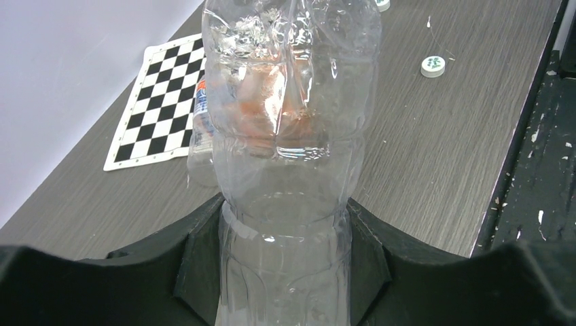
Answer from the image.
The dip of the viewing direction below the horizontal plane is 54 degrees.
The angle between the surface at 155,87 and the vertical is 90 degrees.
